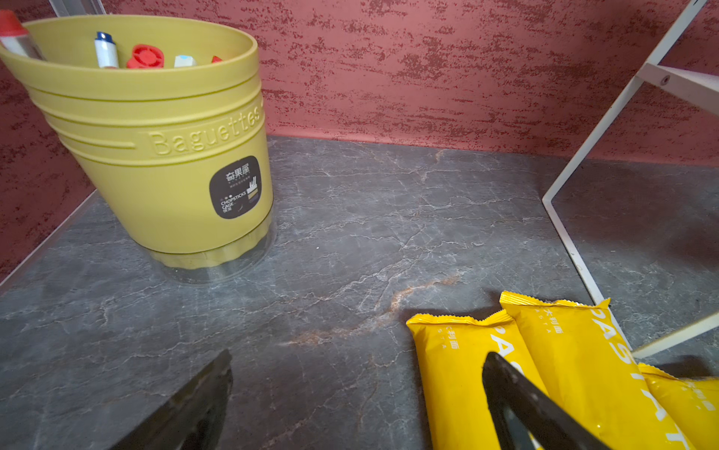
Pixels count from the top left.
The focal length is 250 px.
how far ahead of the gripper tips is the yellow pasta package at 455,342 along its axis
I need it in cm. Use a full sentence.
Depth-wise, along the approach, the yellow pasta package at 455,342 lies in front of the fingers by 6 centimeters.

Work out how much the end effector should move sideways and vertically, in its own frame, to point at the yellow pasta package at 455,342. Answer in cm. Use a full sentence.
The sideways and vertical offset from the gripper's axis to the yellow pasta package at 455,342 is 7 centimeters right and 6 centimeters down.

